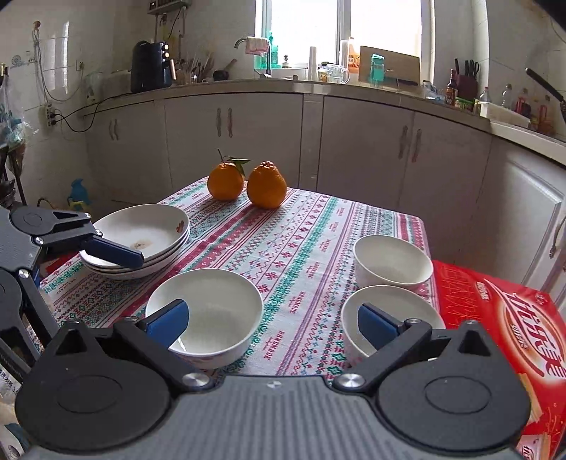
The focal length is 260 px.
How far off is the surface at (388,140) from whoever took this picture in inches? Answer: 37.4 inches
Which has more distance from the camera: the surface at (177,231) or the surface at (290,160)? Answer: the surface at (290,160)
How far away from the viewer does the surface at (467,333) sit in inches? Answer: 2.9 inches
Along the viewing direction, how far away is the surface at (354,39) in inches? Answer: 46.4 inches
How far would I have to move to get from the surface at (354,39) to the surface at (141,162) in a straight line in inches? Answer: 59.5 inches
